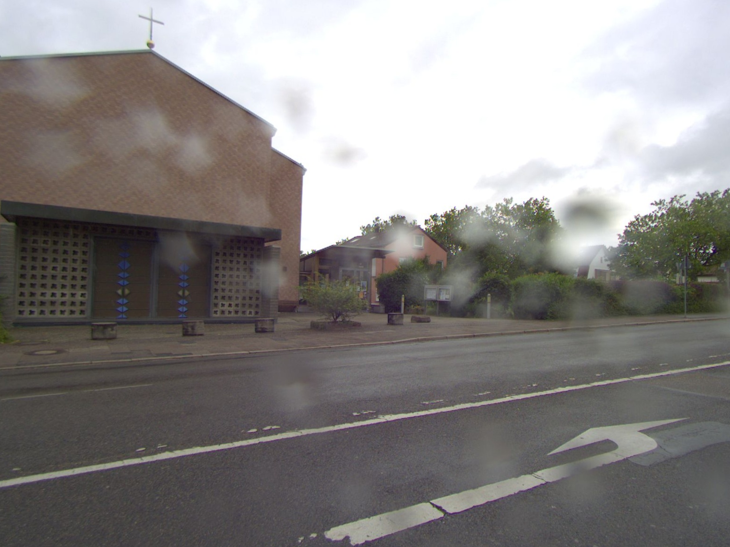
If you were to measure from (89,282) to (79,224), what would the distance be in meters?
2.09

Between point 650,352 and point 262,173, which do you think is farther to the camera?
point 262,173

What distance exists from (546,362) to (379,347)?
402 centimetres

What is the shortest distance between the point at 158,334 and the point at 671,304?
28.1 meters

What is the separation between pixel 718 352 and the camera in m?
9.56

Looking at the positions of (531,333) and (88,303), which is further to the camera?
(88,303)

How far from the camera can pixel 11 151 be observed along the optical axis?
62.7ft

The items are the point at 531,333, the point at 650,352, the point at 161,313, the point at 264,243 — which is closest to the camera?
the point at 650,352

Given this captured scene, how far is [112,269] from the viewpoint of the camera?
17.9m

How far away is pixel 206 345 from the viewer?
11.5 meters

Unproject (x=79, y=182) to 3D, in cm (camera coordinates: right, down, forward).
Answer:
(-1247, -383, 2035)

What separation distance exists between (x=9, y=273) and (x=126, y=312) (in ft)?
13.1

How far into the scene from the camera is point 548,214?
6512 centimetres

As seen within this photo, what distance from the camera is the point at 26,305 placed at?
16396mm

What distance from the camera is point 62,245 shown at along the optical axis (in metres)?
17.0

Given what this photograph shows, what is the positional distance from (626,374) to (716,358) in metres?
2.98

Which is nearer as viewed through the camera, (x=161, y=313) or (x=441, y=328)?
(x=441, y=328)

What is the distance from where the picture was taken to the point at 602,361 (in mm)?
8643

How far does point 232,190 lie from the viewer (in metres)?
24.0

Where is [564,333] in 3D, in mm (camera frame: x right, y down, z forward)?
(6111, 1778, 14119)

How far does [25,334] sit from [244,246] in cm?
949

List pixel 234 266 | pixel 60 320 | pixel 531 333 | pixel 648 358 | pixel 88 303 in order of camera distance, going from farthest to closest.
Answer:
pixel 234 266 > pixel 88 303 > pixel 60 320 > pixel 531 333 > pixel 648 358

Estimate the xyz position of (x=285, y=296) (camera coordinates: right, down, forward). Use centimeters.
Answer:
(-480, 135, 2794)
